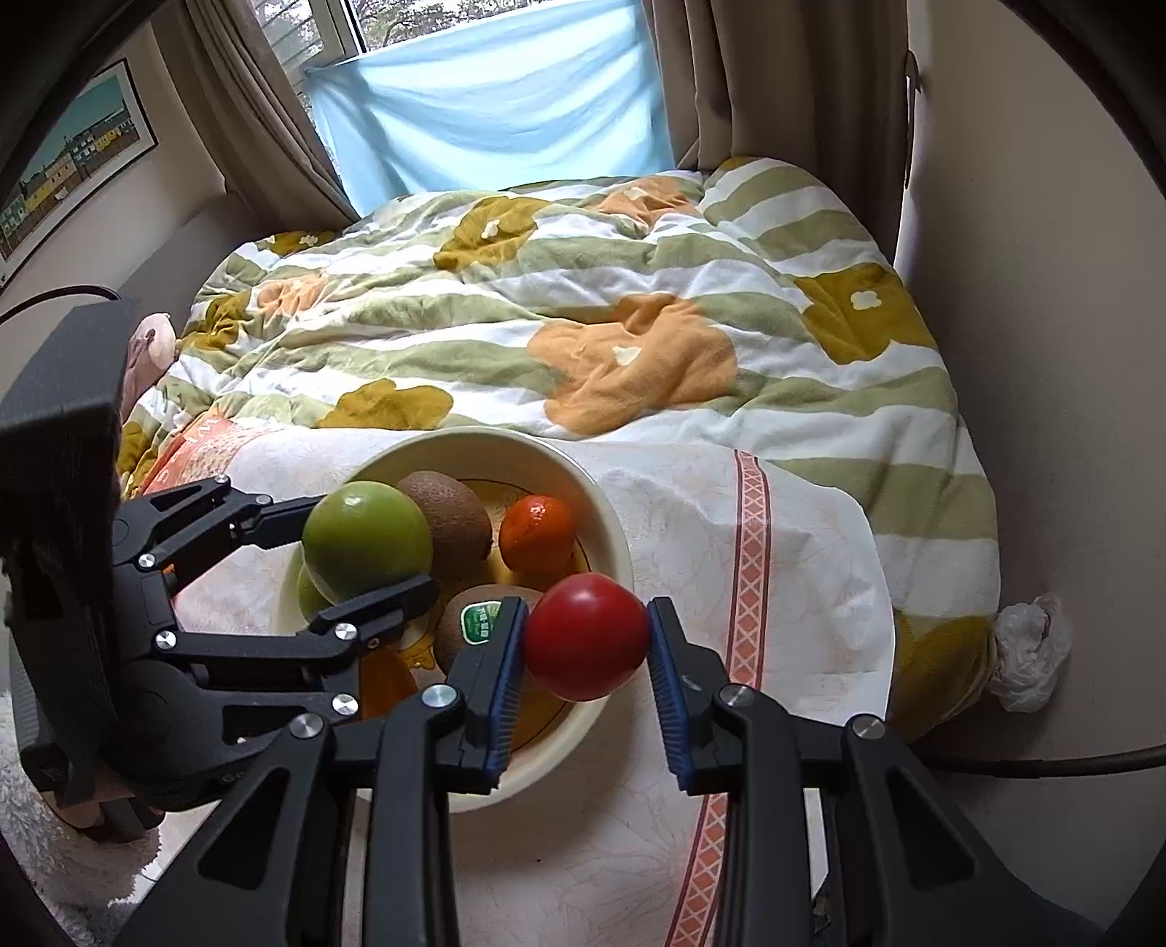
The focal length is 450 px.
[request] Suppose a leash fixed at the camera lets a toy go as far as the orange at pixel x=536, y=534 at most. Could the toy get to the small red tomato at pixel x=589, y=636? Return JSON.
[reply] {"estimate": "yes"}
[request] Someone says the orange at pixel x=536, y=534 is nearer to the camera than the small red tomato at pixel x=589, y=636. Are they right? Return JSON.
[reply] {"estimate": "no"}
